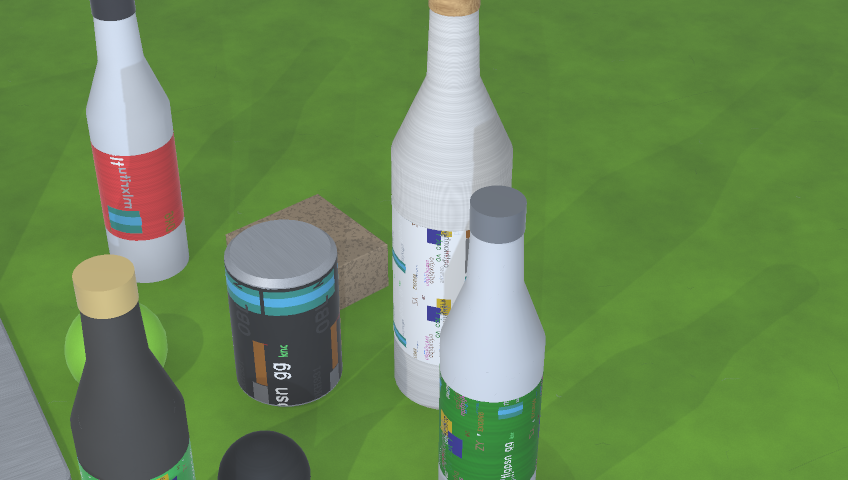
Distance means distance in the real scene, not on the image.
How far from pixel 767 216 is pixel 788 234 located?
0.091 ft

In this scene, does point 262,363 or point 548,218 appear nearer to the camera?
point 262,363

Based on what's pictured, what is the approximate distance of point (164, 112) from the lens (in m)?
0.96

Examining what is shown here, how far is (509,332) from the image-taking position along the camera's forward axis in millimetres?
729

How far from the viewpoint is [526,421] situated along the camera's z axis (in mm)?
767

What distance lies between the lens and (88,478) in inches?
27.79

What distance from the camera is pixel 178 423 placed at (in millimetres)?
700

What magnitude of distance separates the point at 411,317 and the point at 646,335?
0.20m

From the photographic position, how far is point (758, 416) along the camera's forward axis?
0.91 m

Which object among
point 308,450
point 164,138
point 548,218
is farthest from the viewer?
point 548,218

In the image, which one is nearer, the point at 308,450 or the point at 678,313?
the point at 308,450

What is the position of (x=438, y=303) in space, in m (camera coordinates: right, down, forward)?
(0.009, 0.041, 0.855)

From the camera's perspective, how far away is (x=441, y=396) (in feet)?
2.54

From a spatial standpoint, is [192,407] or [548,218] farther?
[548,218]

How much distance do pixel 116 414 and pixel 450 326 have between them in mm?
188

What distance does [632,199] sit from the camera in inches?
43.94

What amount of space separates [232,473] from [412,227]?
18.5cm

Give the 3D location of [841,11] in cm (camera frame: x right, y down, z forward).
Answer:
(43.8, -24.0, 140.1)

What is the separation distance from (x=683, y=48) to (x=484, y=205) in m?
0.69

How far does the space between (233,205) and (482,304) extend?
432mm

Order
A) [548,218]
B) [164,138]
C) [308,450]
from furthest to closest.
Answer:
1. [548,218]
2. [164,138]
3. [308,450]

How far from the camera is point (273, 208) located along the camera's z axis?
1.10 m

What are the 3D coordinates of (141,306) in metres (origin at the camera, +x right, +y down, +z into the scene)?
(-0.192, 0.045, 0.909)
